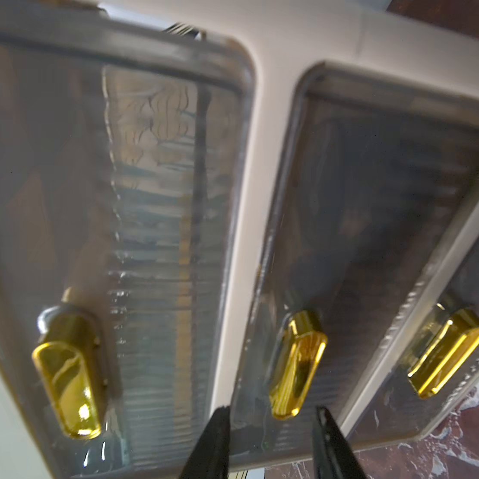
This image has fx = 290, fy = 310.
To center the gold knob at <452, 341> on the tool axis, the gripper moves eight centimetres to the right and zero centimetres up.
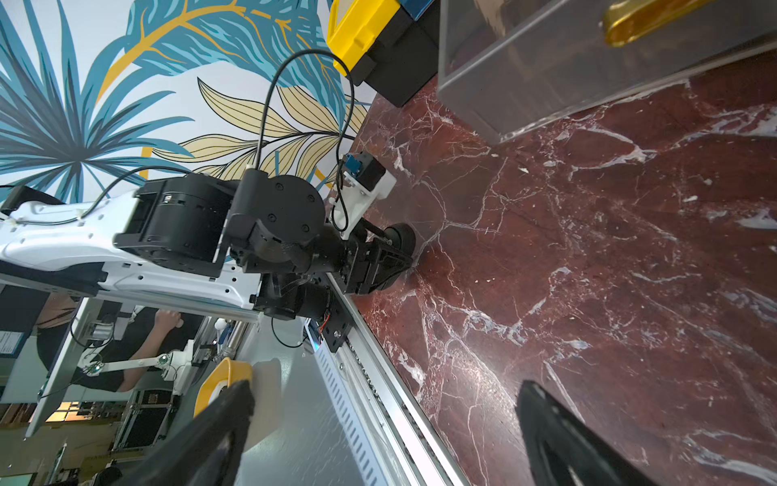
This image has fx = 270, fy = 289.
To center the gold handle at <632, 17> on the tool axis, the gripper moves nine centimetres to the right and eleven centimetres up.
